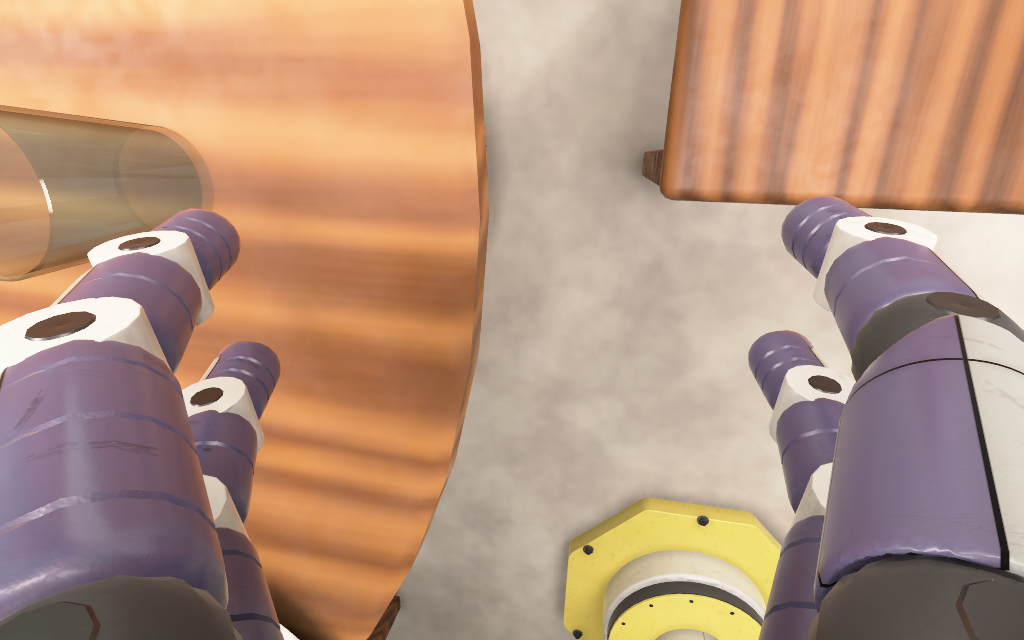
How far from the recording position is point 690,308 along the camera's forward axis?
97.6 cm

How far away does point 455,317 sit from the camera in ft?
0.866

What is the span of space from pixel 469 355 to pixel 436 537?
1180 millimetres

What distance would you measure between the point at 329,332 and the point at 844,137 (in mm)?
475

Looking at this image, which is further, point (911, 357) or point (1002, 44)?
point (1002, 44)

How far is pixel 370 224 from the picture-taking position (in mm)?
256

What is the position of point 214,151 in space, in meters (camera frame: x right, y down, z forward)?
(-0.160, -0.091, 0.260)

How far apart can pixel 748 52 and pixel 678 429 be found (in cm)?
80.5

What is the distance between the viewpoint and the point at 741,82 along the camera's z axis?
445mm

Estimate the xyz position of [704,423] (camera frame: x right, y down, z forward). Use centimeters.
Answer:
(41.7, 22.4, 104.8)

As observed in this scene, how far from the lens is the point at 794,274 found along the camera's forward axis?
91.8 centimetres

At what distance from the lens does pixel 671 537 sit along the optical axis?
110.1 centimetres

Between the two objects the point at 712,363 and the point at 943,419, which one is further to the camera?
the point at 712,363

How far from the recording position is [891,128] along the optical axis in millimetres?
435

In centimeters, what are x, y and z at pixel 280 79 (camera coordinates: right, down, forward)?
(-11.5, -12.0, 24.1)

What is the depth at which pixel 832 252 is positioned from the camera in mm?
152

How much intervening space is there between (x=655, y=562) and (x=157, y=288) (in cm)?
119.2

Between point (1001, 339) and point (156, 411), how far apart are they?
6.02 inches

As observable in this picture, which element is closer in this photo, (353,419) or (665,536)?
(353,419)

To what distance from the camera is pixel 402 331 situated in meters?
0.273

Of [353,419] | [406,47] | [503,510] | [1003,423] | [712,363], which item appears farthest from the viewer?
[503,510]

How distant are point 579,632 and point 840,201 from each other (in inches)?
53.49

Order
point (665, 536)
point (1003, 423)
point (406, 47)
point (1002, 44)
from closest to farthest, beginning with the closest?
point (1003, 423)
point (406, 47)
point (1002, 44)
point (665, 536)
